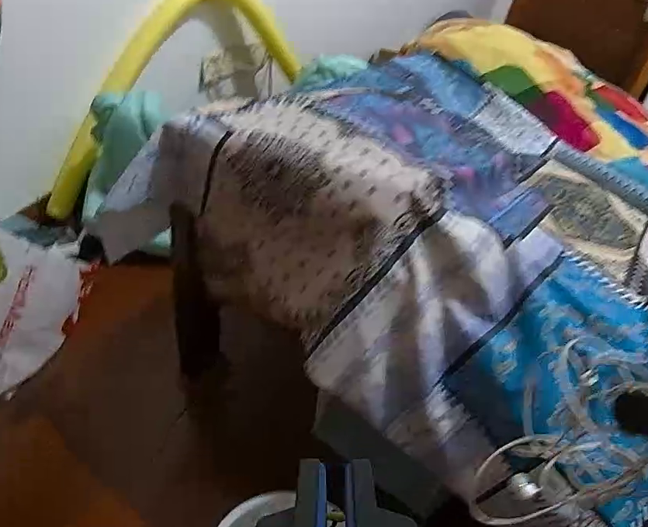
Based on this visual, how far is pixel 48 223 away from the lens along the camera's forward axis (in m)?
0.982

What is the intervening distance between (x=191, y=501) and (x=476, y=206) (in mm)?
579

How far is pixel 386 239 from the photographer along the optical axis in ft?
1.301

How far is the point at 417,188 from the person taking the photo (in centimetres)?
40.8

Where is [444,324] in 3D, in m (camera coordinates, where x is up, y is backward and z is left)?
(-0.052, -0.414, -0.107)

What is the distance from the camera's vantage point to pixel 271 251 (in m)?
0.468

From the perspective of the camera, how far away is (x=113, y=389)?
0.756 m

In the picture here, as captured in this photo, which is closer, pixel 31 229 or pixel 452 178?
pixel 452 178

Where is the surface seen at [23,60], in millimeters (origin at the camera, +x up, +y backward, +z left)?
(435, -749, 585)

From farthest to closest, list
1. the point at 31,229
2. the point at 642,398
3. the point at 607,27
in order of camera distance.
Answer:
the point at 607,27 > the point at 31,229 > the point at 642,398

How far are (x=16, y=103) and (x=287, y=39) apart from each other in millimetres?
885

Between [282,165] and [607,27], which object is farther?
[607,27]

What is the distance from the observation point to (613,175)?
2.367ft

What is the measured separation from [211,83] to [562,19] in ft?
7.777

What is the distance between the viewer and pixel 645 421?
155 millimetres

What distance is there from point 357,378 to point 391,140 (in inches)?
9.69

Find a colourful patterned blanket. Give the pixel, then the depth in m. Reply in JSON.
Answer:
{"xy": [532, 228], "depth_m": 0.495}

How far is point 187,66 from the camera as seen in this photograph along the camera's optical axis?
1148mm

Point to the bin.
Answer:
(247, 520)
